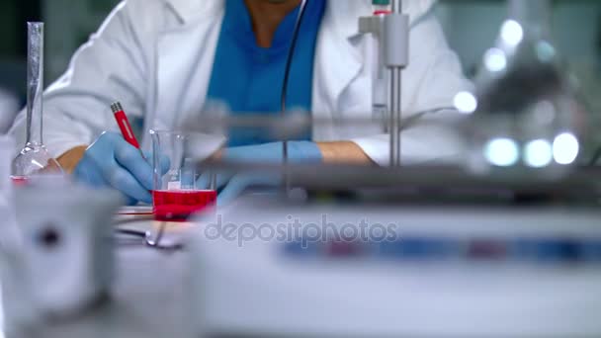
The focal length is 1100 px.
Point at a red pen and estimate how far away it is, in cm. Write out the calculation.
Pixel: (125, 126)
Opposite edges: (114, 103), (144, 158)
Apparent size = sqrt((144 - 114)^2 + (158 - 103)^2) = 63 px
Physical size ≈ 8.2 cm
Distance from the camera = focal length * physical size / apparent size = 1100 * 8.2 / 63 = 143.2 cm
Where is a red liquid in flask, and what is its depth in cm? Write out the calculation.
Pixel: (181, 204)
Opposite edges: (154, 208), (216, 198)
Apparent size = sqrt((216 - 154)^2 + (208 - 198)^2) = 63 px
Physical size ≈ 7.1 cm
Distance from the camera = focal length * physical size / apparent size = 1100 * 7.1 / 63 = 124.0 cm
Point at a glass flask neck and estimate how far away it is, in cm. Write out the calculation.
Pixel: (35, 84)
Opposite edges: (34, 144), (36, 23)
Apparent size = sqrt((36 - 34)^2 + (144 - 23)^2) = 121 px
Physical size ≈ 13.5 cm
Distance from the camera = focal length * physical size / apparent size = 1100 * 13.5 / 121 = 122.7 cm
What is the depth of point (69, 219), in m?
0.832
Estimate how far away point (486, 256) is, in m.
0.781
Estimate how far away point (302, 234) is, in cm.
79.0
